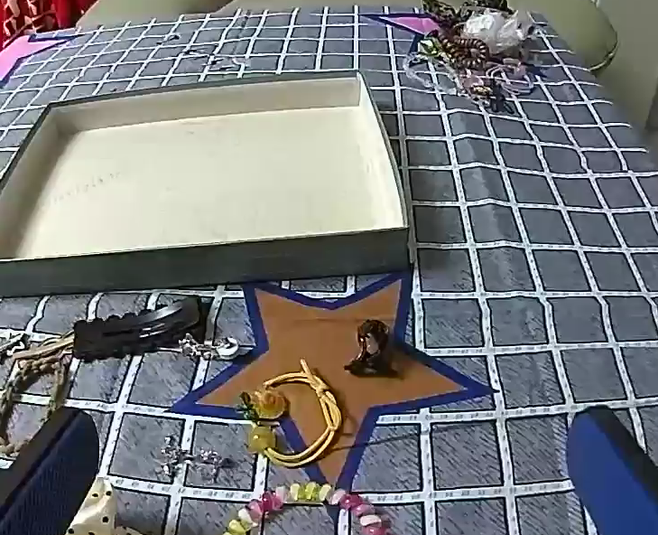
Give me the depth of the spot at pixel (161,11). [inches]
36.1

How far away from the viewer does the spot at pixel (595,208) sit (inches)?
15.2

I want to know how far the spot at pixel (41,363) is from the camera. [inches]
11.4

